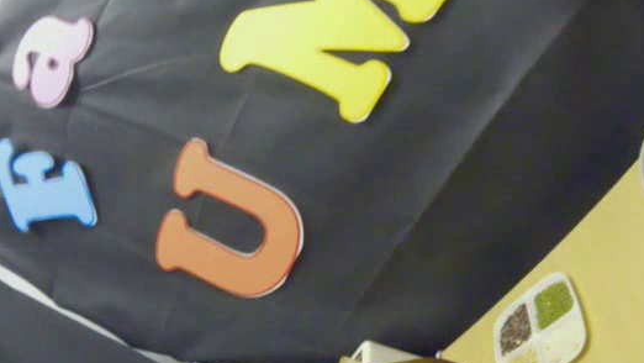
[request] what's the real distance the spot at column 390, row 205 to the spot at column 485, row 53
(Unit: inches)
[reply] 13.3 inches.
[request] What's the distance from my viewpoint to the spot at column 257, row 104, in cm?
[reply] 69.0 centimeters.
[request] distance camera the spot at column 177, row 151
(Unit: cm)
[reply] 74.1 centimeters.
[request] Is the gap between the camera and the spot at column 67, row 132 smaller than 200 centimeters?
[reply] Yes.
